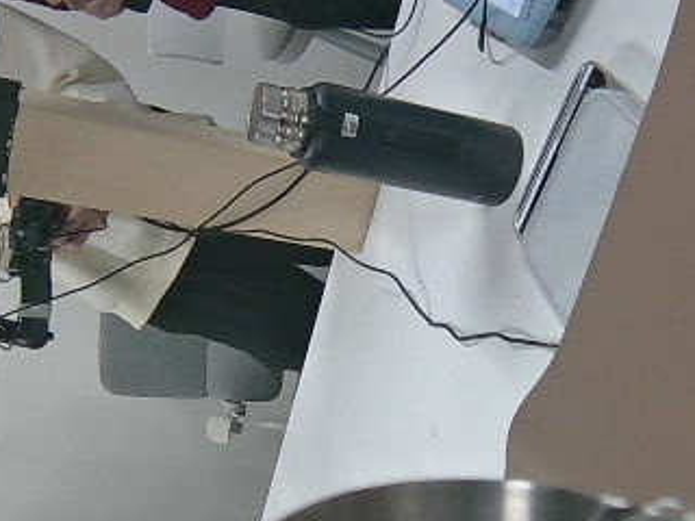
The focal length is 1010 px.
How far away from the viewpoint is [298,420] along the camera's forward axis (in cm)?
129.9

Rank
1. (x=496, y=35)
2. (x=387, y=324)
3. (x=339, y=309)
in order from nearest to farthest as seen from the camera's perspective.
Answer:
(x=496, y=35) → (x=387, y=324) → (x=339, y=309)

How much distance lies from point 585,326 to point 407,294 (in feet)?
1.54

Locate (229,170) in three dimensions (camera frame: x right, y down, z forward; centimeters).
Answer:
(-12.7, -9.6, 109.9)

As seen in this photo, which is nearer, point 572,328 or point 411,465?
point 572,328

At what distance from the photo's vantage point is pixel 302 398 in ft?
4.24

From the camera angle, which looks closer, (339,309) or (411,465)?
(411,465)

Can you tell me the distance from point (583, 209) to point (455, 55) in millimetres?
369

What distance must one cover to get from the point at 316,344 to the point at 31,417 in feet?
4.79

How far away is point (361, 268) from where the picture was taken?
1173 millimetres

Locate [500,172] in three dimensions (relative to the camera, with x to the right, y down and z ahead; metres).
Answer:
(0.128, -0.073, 0.848)

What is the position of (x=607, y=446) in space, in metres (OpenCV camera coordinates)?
(0.132, 0.094, 0.505)

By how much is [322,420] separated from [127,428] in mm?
1492

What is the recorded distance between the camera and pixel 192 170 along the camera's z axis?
108.9 cm

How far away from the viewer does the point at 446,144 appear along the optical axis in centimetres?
82.4

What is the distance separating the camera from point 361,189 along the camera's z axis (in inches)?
45.15

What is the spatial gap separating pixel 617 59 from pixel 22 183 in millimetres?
616

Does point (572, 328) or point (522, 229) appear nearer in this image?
point (572, 328)

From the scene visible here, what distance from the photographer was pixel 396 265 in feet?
3.53

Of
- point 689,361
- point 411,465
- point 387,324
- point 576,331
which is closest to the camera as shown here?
point 689,361

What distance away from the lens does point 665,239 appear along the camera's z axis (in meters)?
0.49

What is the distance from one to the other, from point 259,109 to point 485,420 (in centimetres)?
31.5

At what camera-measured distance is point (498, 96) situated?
914mm
